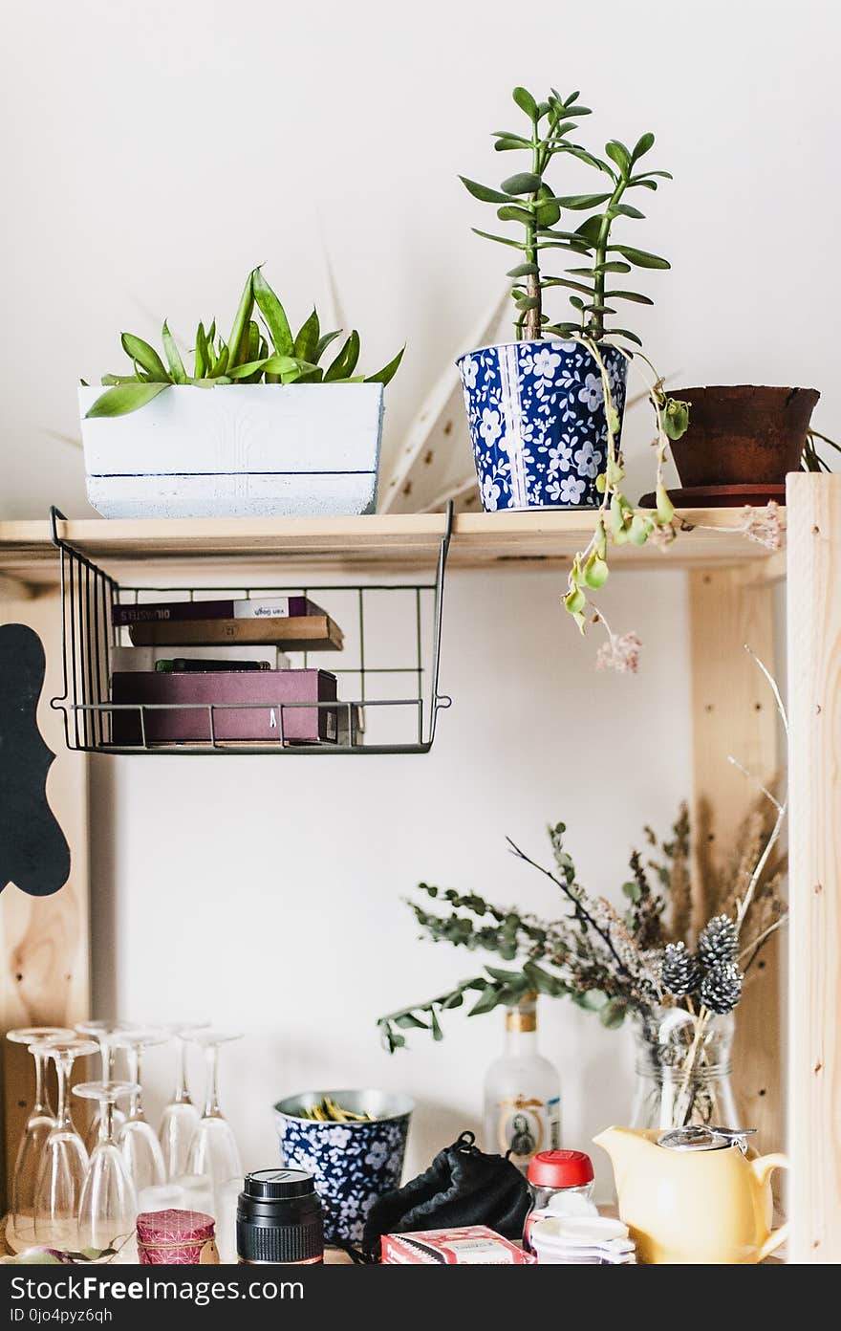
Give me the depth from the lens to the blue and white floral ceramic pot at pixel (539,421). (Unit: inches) Estimated at 66.8 in.
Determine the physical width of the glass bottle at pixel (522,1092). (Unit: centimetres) 7.2 cm wide.
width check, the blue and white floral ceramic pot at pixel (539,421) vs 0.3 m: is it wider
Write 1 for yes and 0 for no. 0
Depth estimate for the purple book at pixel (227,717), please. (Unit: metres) 1.748 m or so.
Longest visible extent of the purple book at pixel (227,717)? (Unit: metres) Estimated 0.198 m.
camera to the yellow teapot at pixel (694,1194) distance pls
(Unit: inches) 65.1 in or so.
